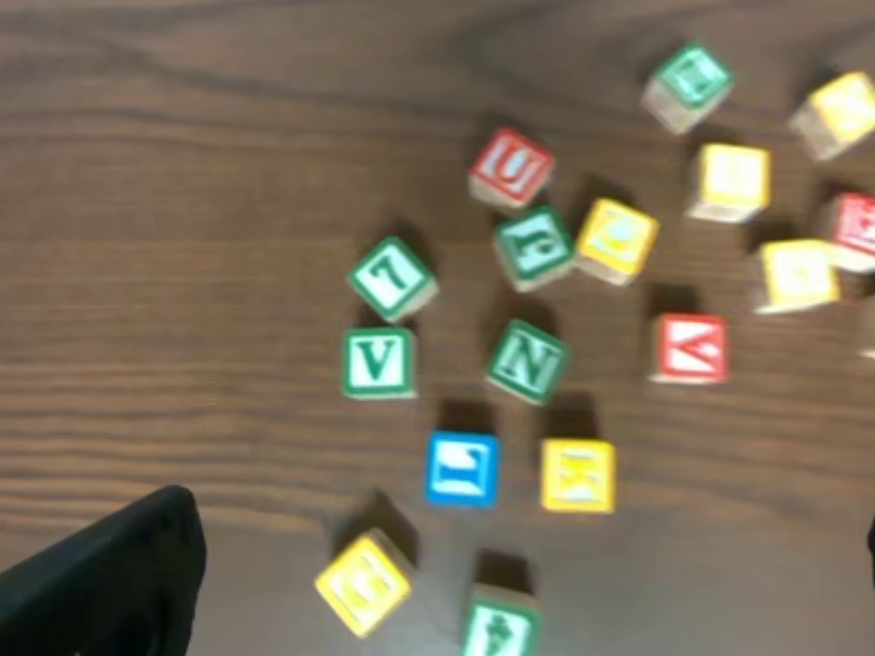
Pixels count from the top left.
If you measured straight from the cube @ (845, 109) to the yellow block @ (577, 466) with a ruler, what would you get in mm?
about 227 millimetres
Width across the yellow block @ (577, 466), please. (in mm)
about 31 millimetres
